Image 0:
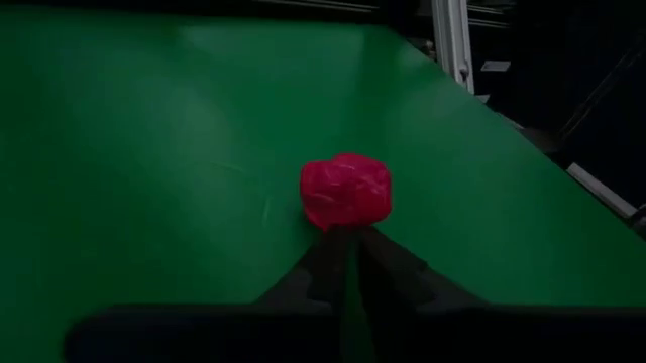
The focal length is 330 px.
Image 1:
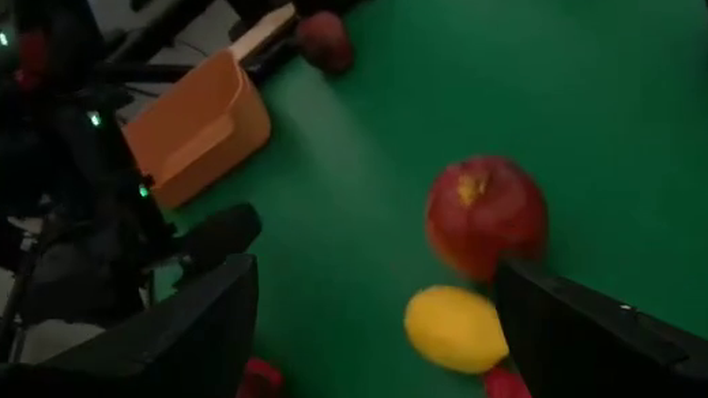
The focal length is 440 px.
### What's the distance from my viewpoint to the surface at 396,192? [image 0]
146 mm

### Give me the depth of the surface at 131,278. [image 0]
96 mm

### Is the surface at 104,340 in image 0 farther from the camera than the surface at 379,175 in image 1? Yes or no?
No

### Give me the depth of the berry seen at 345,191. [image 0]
101 mm

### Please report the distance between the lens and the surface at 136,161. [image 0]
128 mm

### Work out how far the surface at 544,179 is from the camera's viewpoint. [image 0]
176 mm

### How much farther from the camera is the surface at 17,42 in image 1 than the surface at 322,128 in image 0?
85 mm

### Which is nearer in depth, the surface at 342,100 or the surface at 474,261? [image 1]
The surface at 474,261

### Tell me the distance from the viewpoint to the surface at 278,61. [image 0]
213 mm

